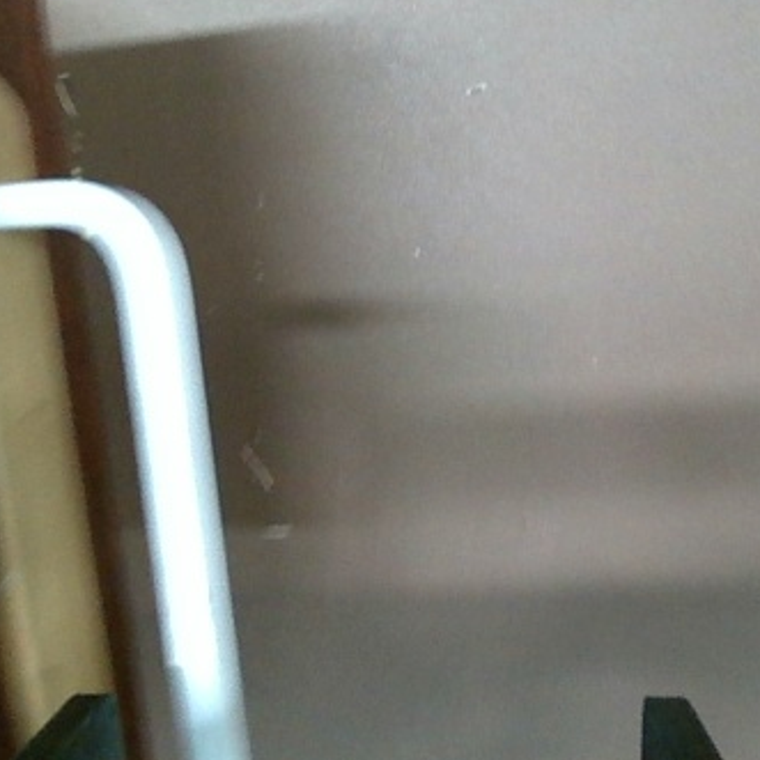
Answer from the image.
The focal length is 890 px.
**Question:** Report the distance the white handle lies ahead of the fingertips along the gripper's heading. Use inches. Format: JSON
**Answer:** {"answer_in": 1.0}

**Question:** Across and up/down, how far is the white handle from where the TCP is pointing? Use inches. Format: JSON Positive means right and up.
**Answer:** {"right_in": -2.0, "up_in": 3.4}

